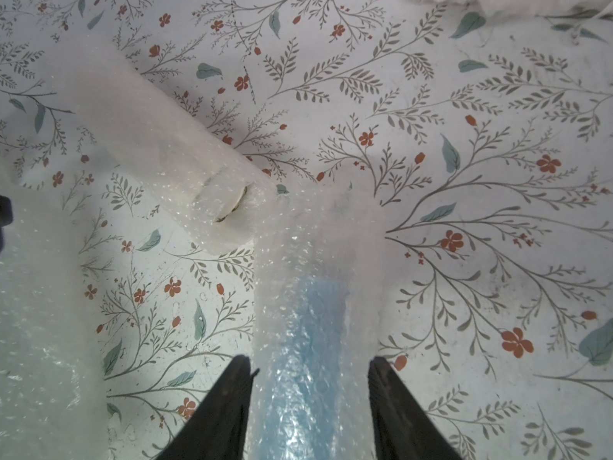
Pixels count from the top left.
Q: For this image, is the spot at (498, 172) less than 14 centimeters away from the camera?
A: no
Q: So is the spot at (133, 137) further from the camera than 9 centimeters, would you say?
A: yes
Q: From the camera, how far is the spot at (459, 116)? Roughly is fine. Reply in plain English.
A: I'd say 22 centimeters.
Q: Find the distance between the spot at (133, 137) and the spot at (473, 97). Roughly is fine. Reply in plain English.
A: Around 29 centimeters.
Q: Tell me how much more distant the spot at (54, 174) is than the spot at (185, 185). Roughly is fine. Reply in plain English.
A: 12 centimeters behind.
